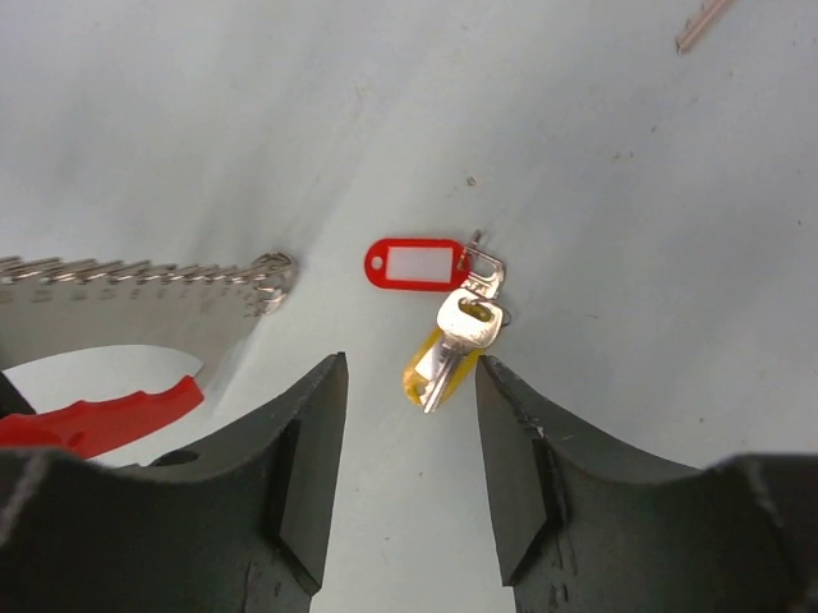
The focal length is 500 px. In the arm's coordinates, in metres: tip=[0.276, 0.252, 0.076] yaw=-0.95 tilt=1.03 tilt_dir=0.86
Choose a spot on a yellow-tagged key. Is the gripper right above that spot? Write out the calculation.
Yellow-tagged key: pixel (459, 330)
Spot straight below the gripper: (464, 364)
Error right in the picture ≈ -0.002 m
Error up in the picture ≈ 0.013 m
Picture right, in the arm's axes = (cos(yaw), sin(yaw)) = (cos(-0.95), sin(-0.95)) = (0.582, -0.813)
Picture up, in the arm's axes = (-sin(yaw), cos(yaw)) = (0.813, 0.582)
Move = error right × picture right + error up × picture up = -0.002 × (0.582, -0.813) + 0.013 × (0.813, 0.582) = (0.009, 0.009) m
Target = tip + move = (0.276, 0.252) + (0.009, 0.009) = (0.285, 0.261) m
Distance to move = √(0.009² + 0.009²) = 0.013 m
Lined up (within 0.02 m)? 0.013 < 0.02, so yes
